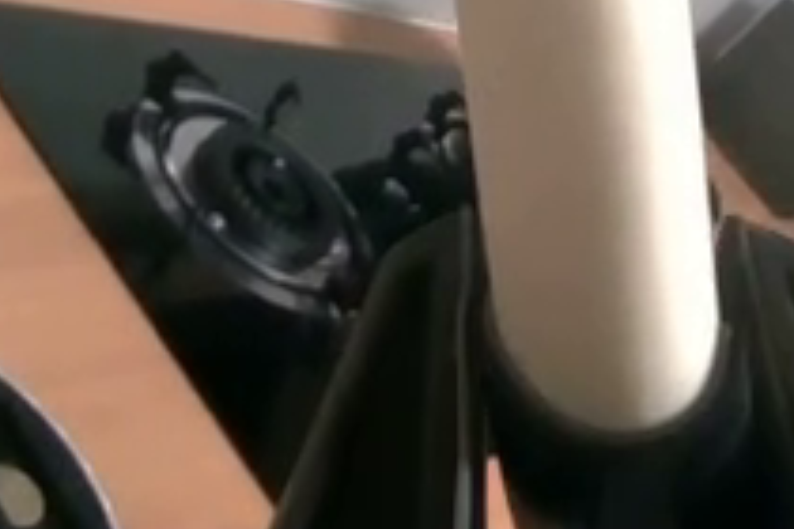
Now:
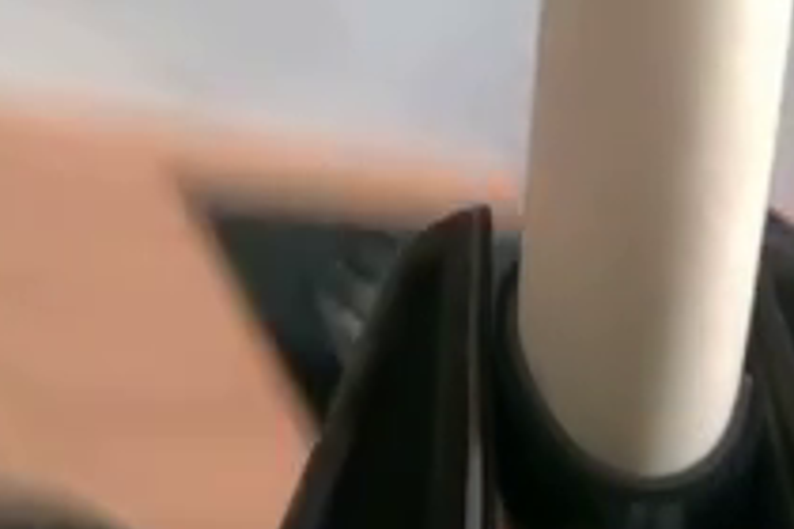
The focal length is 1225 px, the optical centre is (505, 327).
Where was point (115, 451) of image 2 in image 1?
out of view
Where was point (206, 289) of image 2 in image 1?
out of view
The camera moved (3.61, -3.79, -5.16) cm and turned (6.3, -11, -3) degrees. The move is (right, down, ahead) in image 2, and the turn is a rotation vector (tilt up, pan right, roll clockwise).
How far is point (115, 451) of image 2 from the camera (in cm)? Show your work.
In image 1: out of view, so can't triangulate
Depth by eye ≈ 67.2 cm
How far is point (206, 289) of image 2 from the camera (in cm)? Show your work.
In image 1: out of view, so can't triangulate
Depth by eye ≈ 81.3 cm
